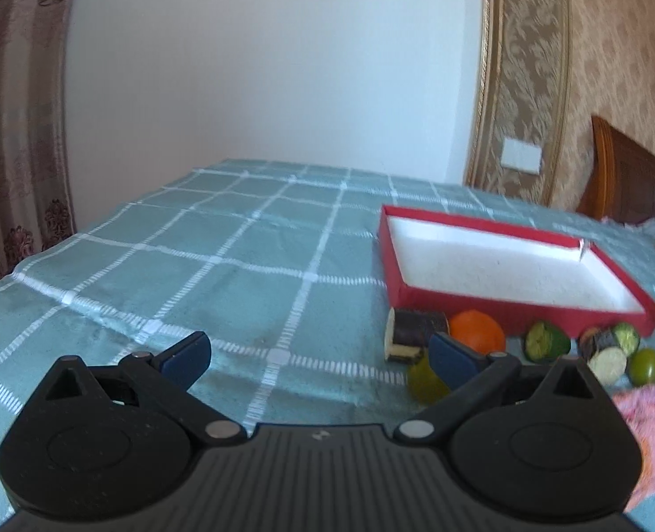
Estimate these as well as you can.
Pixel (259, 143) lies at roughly 83.1 centimeters from the camera.
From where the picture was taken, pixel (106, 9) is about 54.9 centimeters away.
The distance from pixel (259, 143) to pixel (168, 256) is 63.5 centimeters.
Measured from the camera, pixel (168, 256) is 28.3 centimeters away.
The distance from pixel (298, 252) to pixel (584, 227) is 64.4 centimeters.
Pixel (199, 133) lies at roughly 78.8 centimeters from the camera.
